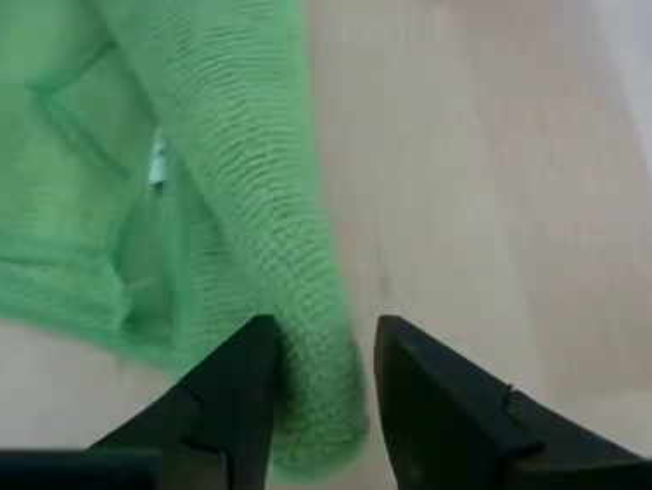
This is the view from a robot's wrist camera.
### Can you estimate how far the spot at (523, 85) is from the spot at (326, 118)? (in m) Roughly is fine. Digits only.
0.06

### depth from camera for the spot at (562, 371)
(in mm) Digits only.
140

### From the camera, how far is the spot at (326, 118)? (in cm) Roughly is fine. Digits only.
16

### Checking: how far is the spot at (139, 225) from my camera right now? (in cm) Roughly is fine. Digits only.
13

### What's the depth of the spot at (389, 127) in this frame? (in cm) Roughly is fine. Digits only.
16

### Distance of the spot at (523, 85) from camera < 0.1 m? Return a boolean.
False

